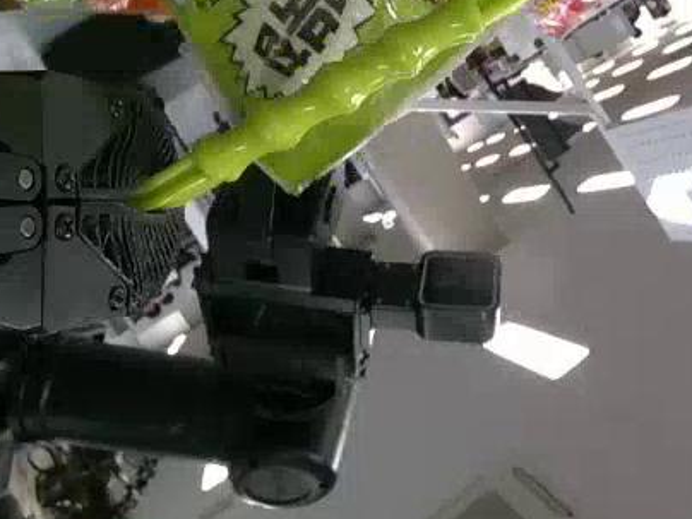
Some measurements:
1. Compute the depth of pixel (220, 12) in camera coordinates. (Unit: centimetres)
About 18.9 centimetres.
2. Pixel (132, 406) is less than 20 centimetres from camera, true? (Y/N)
N.
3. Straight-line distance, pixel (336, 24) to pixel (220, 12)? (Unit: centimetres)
About 3.3 centimetres, straight-line.
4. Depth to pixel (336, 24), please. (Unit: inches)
Somewhere near 7.4 inches.
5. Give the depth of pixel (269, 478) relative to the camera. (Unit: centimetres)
I'd say 39.0 centimetres.
